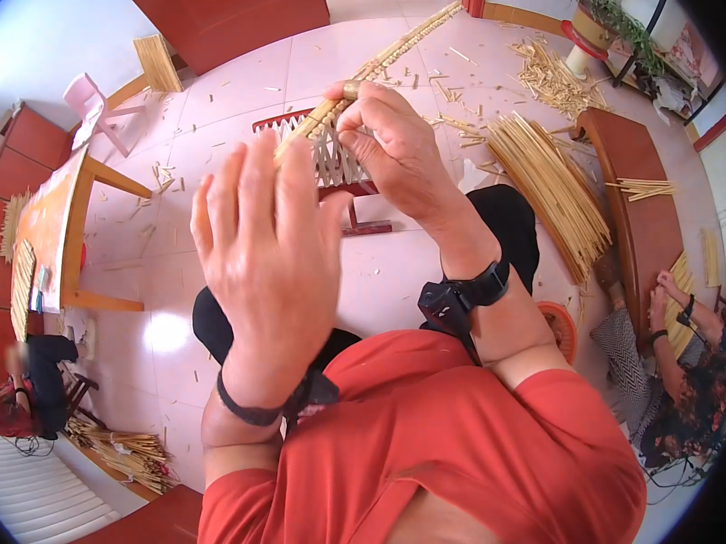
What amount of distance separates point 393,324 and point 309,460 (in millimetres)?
615

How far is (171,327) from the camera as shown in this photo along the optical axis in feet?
3.09

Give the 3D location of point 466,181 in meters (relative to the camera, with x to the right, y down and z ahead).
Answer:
(0.339, -0.289, 0.829)

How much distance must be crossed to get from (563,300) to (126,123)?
234.6 centimetres

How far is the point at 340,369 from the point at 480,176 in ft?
2.50

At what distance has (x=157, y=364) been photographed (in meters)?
0.85

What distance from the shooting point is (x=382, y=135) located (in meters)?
0.19

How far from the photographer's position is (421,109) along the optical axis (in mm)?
891

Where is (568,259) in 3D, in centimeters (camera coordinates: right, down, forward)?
(69.2, -3.2, 74.6)

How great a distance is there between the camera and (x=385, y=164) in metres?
0.20

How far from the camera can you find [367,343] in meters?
0.44

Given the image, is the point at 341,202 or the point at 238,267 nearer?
the point at 238,267

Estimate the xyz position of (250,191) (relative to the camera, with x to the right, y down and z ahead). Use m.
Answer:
(-0.059, -0.043, 0.136)

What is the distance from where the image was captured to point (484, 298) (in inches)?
10.31

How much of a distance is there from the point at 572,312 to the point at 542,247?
25.0 centimetres

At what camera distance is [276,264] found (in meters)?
0.13

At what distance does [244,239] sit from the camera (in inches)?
5.30

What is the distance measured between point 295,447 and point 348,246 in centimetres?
62.5

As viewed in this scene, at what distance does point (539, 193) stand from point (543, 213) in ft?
0.22
